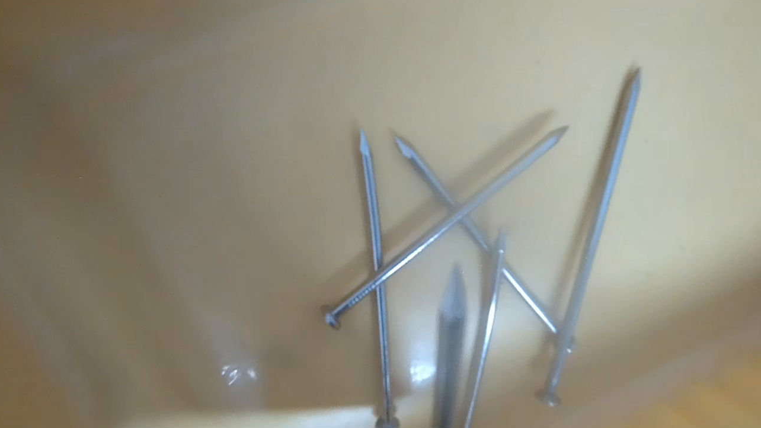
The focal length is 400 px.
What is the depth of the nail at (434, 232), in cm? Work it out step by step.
Physical size ≈ 8.0 cm
Edges: (327, 323), (561, 127)
Size in pixels = √((561 − 327)² + (323 − 127)²) = 305 px
Depth = focal length × physical size / size in pixels = 400 × 8.0 / 305 = 10.5 cm
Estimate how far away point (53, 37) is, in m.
0.08
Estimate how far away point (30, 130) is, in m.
0.08
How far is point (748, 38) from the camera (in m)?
0.11
